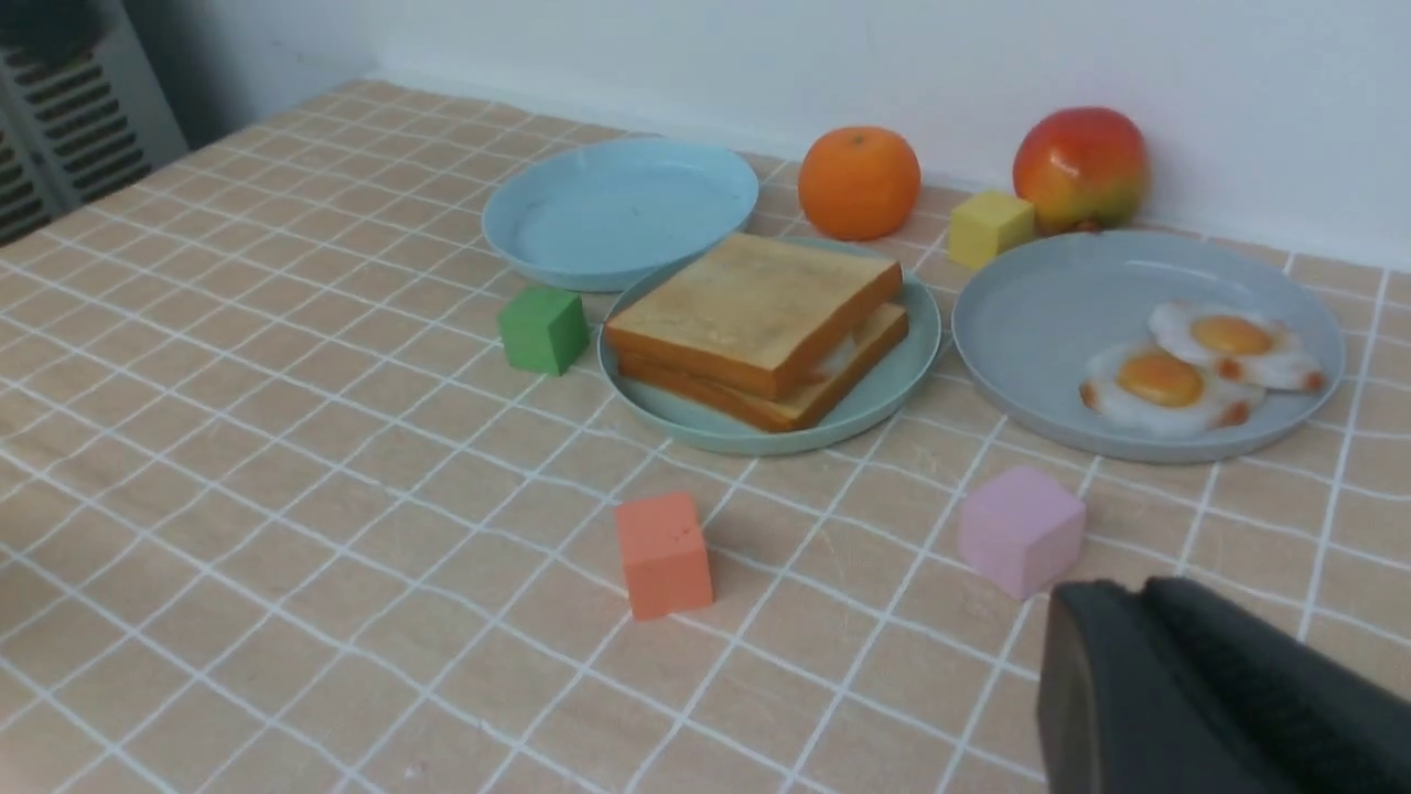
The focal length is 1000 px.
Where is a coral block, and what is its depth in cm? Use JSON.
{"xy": [658, 525], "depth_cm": 41.6}
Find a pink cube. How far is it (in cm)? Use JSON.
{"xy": [1021, 514], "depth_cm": 40.1}
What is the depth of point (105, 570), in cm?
47.3
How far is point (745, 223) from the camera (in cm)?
64.9
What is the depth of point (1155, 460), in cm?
45.9
